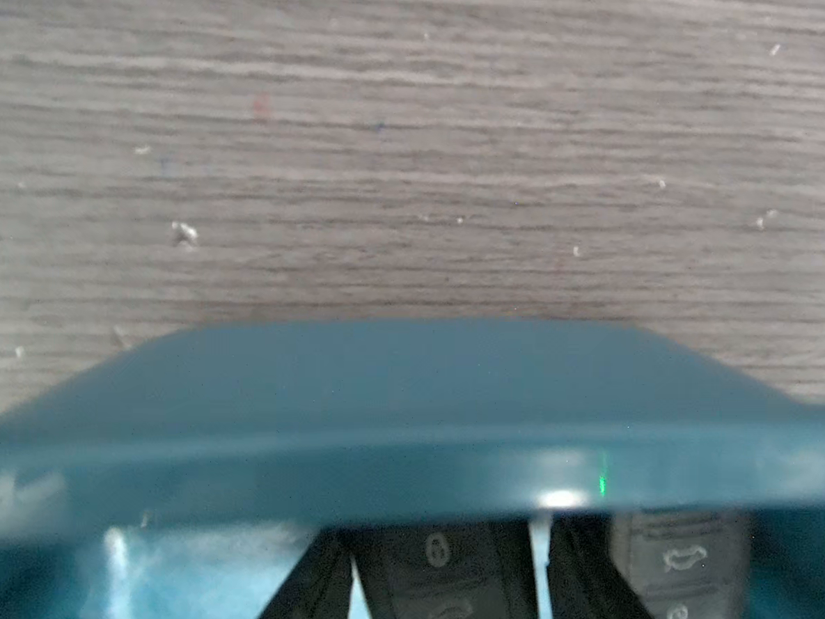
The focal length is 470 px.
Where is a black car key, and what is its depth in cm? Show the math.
Location: (429, 616)
Opposite edges: (371, 616), (537, 602)
Apparent size = sqrt((537 - 371)**2 + (616 - 602)**2) = 167 px
Physical size ~ 3.0 cm
Distance = focal length * physical size / apparent size = 470 * 3.0 / 167 = 8.4 cm
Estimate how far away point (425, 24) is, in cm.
8.2
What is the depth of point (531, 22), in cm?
8.4
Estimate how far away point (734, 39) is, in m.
0.09
